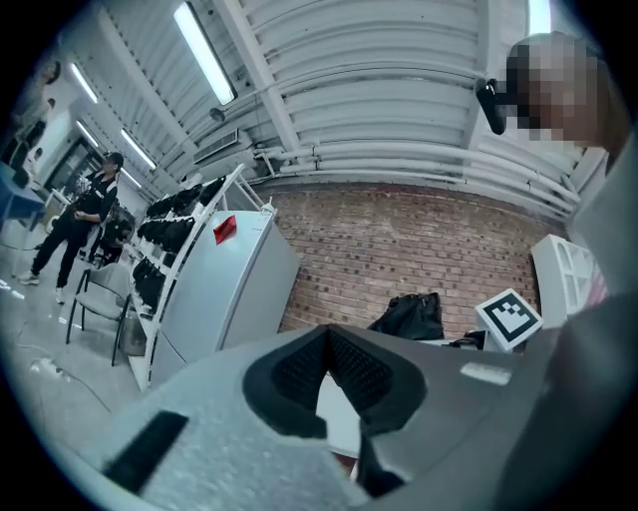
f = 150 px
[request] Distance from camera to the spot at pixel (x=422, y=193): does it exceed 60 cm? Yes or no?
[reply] yes
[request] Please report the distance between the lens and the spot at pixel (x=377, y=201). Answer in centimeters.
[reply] Close to 139.5 cm.
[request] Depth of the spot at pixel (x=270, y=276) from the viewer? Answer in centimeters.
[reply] That's 83.6 cm.
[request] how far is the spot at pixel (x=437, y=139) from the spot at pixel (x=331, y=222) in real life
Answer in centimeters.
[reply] Somewhere around 145.9 cm.
